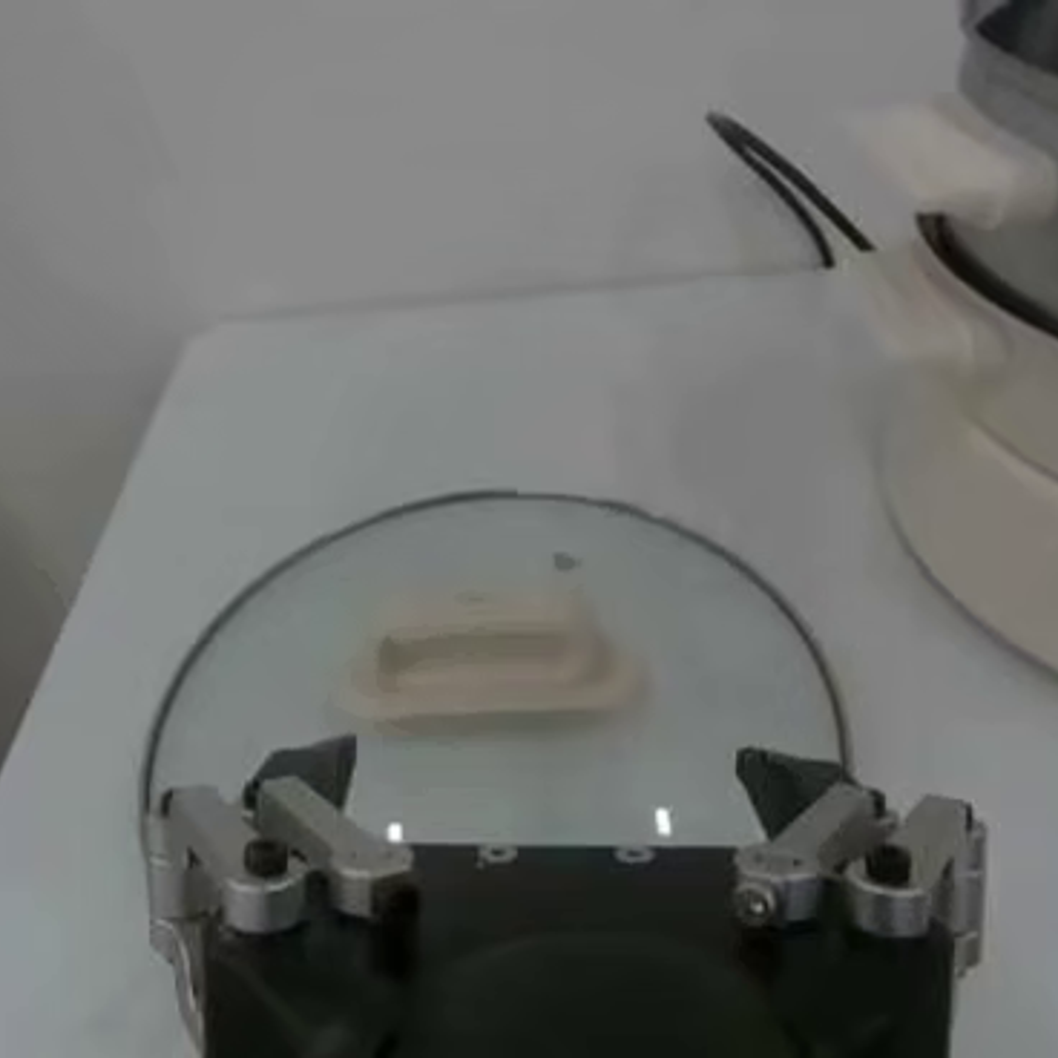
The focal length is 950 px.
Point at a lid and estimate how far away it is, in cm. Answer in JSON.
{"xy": [547, 651], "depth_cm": 36.5}
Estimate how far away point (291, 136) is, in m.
0.581
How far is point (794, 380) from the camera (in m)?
0.561
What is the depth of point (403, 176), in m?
0.600
